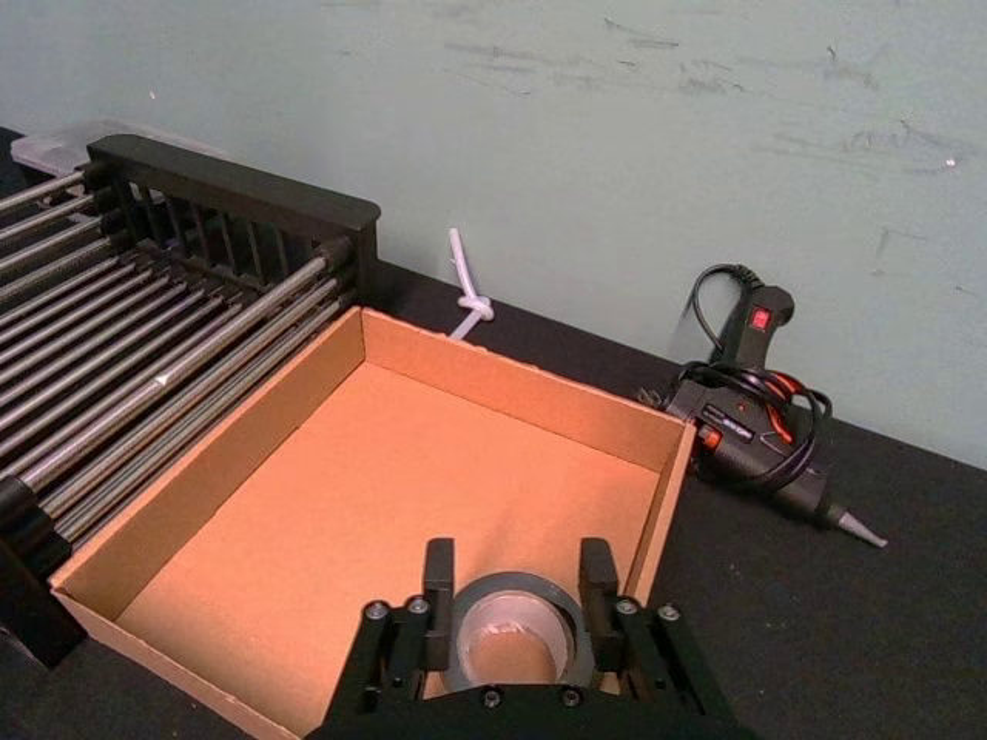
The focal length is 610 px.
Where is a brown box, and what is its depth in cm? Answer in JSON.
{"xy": [398, 435], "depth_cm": 33.4}
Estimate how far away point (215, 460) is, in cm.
27.6
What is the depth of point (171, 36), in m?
0.444
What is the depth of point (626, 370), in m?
0.389
